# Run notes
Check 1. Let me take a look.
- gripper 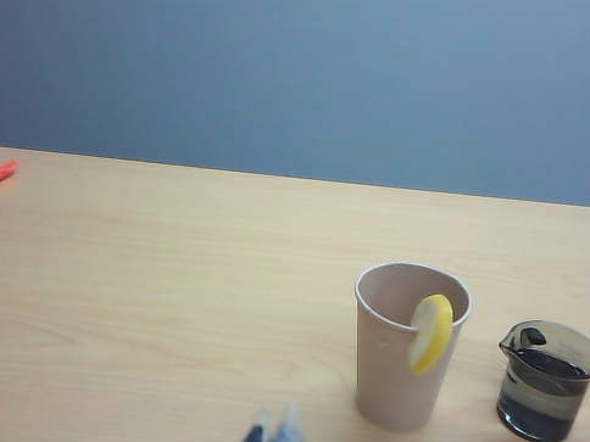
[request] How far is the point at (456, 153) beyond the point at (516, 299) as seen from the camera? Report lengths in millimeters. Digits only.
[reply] 201
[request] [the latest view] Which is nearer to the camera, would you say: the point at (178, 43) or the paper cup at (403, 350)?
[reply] paper cup at (403, 350)
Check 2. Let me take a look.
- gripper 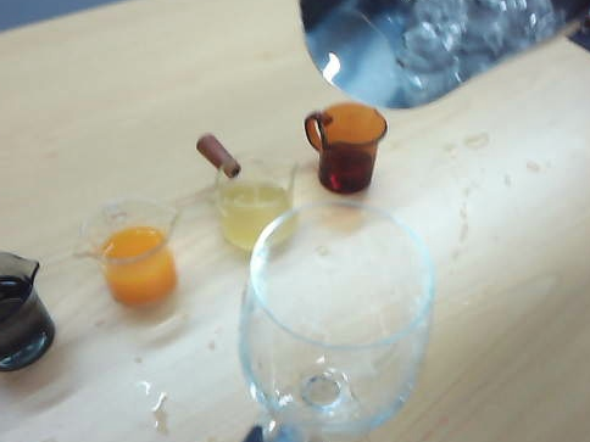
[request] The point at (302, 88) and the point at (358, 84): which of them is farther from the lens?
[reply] point at (302, 88)
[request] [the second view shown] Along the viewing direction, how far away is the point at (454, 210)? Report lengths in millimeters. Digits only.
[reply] 484
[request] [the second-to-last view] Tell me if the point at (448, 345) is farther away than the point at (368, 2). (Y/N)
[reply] N
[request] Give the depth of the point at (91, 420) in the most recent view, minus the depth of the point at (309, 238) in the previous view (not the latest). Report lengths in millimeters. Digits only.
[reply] -243
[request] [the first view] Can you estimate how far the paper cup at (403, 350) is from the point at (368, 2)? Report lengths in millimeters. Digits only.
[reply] 475
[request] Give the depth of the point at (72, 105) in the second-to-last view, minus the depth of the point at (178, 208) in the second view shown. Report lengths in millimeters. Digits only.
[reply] 287
